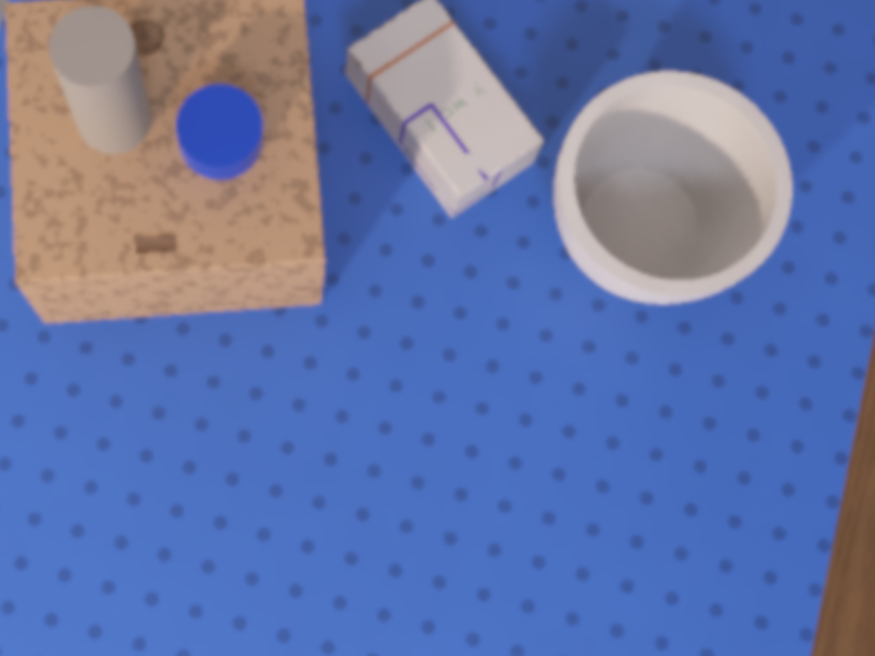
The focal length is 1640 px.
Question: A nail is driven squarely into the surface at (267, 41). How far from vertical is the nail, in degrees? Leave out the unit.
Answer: 0

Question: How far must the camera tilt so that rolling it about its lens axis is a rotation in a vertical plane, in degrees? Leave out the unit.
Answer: 77

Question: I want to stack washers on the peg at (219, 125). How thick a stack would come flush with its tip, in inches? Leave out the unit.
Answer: 0.5

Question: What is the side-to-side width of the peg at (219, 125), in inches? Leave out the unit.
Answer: 1.0

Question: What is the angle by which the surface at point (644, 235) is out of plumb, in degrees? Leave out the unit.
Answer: 90

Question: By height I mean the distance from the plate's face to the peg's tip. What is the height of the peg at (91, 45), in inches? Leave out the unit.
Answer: 2.3

